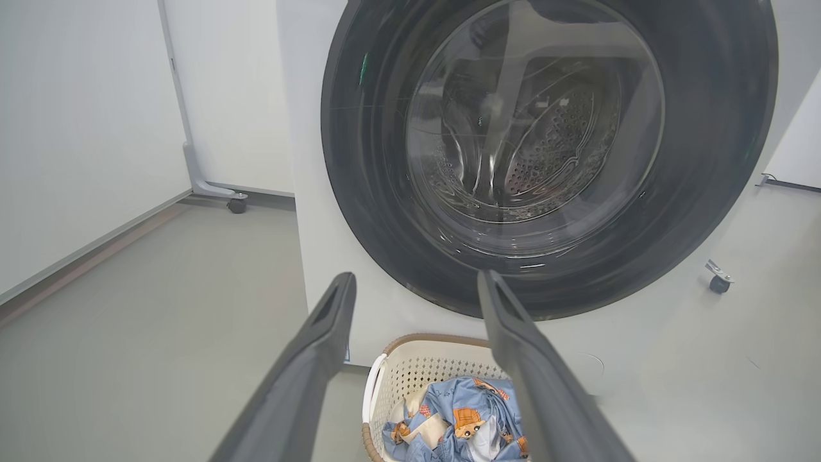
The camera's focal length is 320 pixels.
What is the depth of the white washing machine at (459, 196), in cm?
35.8
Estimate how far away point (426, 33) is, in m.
0.301
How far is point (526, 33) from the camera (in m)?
0.312
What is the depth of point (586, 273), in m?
0.382
